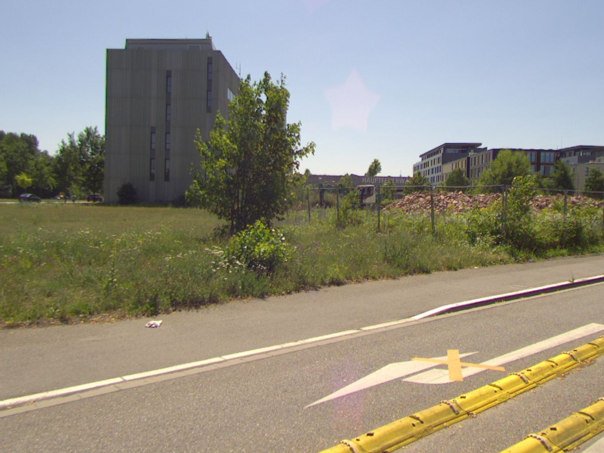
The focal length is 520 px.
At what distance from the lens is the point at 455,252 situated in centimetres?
1272

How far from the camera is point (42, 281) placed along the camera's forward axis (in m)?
7.53

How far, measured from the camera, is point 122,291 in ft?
24.5

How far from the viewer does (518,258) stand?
13480 millimetres

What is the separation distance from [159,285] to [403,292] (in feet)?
12.7

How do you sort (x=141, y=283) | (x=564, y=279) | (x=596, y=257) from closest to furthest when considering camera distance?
(x=141, y=283), (x=564, y=279), (x=596, y=257)

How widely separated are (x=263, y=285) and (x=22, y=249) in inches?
217

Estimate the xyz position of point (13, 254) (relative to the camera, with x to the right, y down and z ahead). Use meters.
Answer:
(-5.72, 0.54, 10.51)

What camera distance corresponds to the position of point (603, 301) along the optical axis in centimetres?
841

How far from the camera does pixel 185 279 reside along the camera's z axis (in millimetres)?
7660

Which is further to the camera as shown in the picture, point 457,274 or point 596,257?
point 596,257

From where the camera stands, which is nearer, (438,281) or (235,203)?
(438,281)

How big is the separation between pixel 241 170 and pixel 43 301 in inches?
401

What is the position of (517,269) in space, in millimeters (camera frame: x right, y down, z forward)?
(4899, 932, 11801)

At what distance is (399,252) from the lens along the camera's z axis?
1128cm

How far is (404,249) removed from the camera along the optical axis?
1127 cm

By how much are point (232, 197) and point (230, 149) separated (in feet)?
8.69

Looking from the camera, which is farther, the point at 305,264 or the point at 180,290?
the point at 305,264

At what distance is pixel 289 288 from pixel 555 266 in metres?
7.48

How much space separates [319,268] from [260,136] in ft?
26.0

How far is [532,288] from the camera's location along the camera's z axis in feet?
30.5

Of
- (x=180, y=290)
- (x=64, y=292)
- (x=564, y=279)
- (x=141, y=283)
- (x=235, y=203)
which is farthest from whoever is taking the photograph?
(x=235, y=203)

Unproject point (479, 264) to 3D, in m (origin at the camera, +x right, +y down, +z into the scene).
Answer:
(4.20, 0.86, 12.31)
